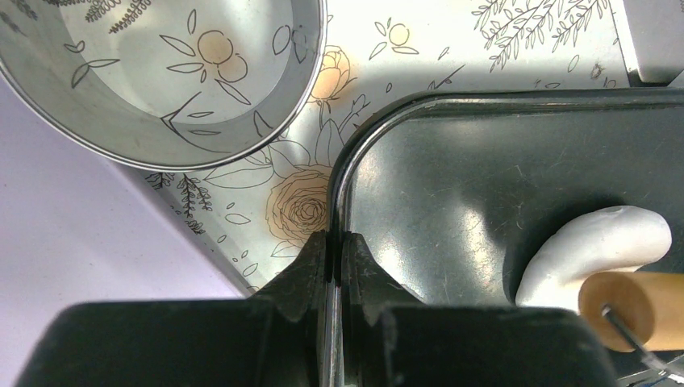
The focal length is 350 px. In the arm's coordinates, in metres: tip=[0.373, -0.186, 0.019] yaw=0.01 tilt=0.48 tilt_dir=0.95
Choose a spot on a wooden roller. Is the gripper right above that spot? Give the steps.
Wooden roller: pixel (642, 294)
Where the gripper would land: (333, 229)
Error right in the picture: about 0.143 m
Error up in the picture: about -0.034 m
Picture right, in the arm's axes = (cos(yaw), sin(yaw)) = (cos(0.01), sin(0.01)) = (1.000, 0.010)
Picture up, in the arm's axes = (-sin(yaw), cos(yaw)) = (-0.010, 1.000)
Move = error right * picture right + error up * picture up = 0.143 * (1.000, 0.010) + (-0.034) * (-0.010, 1.000) = (0.143, -0.033) m
New position = tip + move = (0.373, -0.186) + (0.143, -0.033) = (0.516, -0.219) m
Distance to move = sqrt(0.143^2 + (-0.033)^2) = 0.147 m
Lined up (within 0.02 m)? 0.147 >= 0.02, so no
